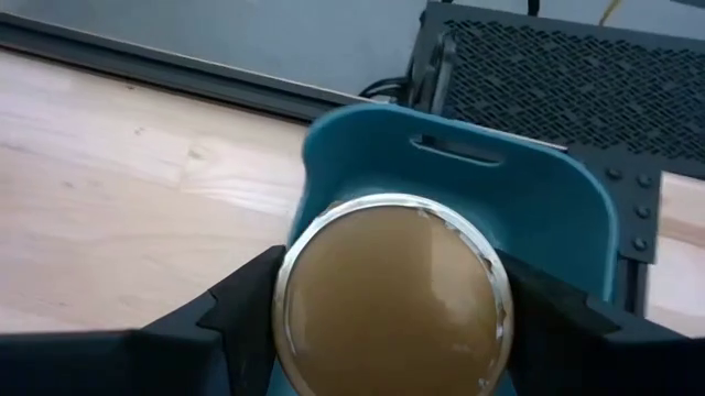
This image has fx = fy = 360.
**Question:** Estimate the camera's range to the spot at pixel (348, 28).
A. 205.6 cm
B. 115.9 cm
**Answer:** B.

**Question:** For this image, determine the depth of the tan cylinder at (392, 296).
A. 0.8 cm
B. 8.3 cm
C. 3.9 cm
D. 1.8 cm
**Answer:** B.

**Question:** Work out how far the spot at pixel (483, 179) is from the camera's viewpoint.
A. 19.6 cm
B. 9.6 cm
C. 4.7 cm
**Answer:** A.

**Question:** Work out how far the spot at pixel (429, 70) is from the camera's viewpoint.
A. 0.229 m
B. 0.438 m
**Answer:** A.

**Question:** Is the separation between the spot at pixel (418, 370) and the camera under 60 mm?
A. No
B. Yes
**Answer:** A.

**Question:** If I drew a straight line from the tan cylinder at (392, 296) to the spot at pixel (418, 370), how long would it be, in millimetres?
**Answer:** 17 mm.

